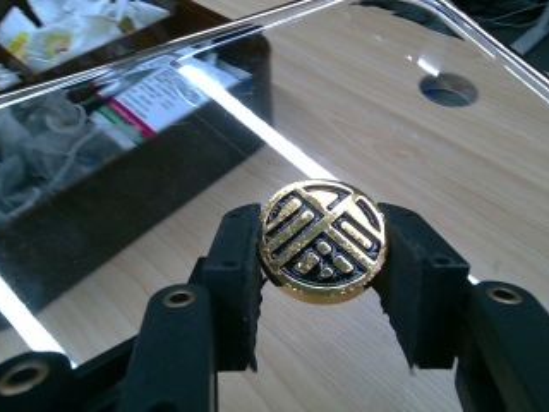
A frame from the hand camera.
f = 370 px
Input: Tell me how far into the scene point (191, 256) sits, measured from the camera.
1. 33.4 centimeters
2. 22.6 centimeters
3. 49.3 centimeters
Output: 2.
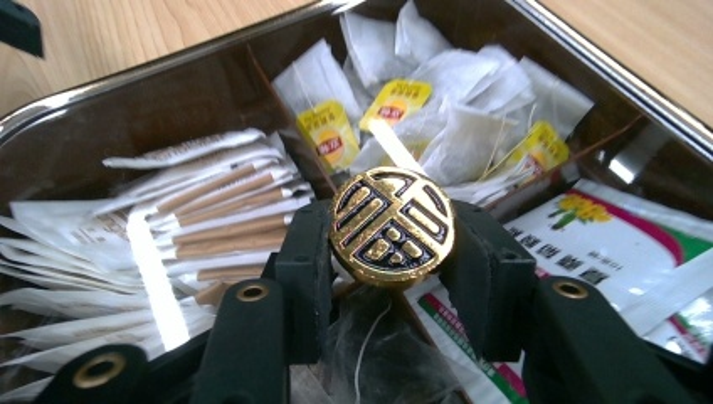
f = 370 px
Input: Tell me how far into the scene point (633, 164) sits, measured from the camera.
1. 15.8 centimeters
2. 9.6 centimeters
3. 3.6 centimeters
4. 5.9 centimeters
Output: 1.
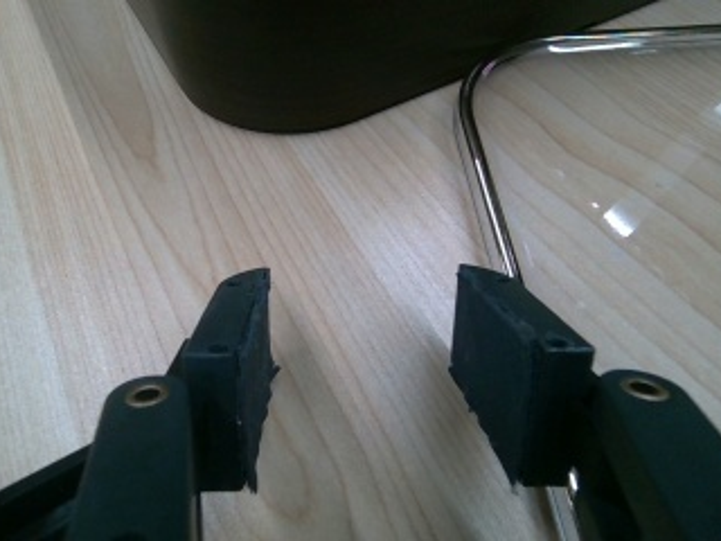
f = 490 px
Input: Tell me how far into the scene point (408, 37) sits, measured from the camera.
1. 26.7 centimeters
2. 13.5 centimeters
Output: 2.
